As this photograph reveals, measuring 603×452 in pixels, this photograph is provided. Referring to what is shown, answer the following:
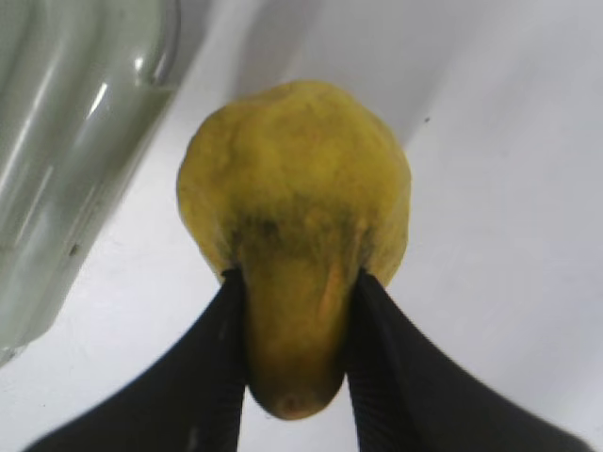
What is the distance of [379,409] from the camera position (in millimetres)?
83

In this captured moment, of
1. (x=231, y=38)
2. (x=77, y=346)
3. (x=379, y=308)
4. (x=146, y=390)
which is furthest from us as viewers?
(x=77, y=346)

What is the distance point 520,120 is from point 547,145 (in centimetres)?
1.7

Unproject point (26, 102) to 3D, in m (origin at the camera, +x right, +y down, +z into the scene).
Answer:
(-0.086, -0.033, 0.145)

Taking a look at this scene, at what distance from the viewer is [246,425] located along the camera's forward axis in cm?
22.3

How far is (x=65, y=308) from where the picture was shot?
187 millimetres

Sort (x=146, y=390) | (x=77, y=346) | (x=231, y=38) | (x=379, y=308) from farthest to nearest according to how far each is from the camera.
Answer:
(x=77, y=346)
(x=231, y=38)
(x=379, y=308)
(x=146, y=390)

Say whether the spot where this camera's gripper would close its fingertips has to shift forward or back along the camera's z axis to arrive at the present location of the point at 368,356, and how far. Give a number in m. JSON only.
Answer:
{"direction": "back", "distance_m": 0.030}

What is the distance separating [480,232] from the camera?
0.194 meters

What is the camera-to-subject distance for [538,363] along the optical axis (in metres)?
0.228

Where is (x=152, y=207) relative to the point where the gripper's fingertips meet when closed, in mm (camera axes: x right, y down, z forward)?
(-56, -26, 53)

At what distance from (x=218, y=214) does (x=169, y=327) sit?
0.106 m

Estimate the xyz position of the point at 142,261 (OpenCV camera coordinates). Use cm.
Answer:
(-6.3, 2.1, 18.2)

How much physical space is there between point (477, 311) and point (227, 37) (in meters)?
0.157

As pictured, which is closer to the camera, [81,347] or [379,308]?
[379,308]

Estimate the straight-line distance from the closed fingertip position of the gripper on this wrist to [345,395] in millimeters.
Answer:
122

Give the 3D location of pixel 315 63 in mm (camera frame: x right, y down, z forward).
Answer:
(4, -50, 158)

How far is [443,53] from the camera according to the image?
0.529 feet

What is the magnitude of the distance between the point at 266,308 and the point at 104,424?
4.3 centimetres

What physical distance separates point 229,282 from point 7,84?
9.7cm

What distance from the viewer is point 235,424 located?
0.314 ft

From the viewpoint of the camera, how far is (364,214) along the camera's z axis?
0.351ft

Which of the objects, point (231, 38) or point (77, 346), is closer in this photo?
point (231, 38)

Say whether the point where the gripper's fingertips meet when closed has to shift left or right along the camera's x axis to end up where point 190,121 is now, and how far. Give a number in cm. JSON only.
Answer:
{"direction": "left", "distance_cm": 3.8}

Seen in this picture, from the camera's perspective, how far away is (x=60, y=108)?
146 mm

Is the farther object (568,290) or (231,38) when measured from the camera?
(568,290)

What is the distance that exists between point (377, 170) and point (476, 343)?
0.475ft
